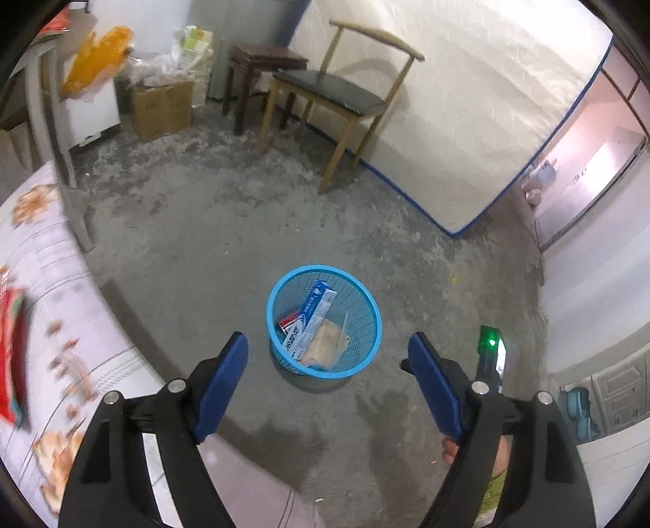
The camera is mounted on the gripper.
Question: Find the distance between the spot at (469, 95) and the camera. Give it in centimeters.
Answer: 74.5 centimeters, roughly.

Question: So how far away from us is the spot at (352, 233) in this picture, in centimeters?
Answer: It's about 98.1 centimeters away.

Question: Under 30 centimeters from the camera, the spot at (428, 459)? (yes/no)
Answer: no

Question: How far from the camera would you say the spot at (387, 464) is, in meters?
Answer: It's about 0.577 meters away.

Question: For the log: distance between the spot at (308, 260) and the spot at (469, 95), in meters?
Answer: Roughly 1.011 meters.

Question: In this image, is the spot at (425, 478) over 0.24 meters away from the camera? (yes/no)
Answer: yes

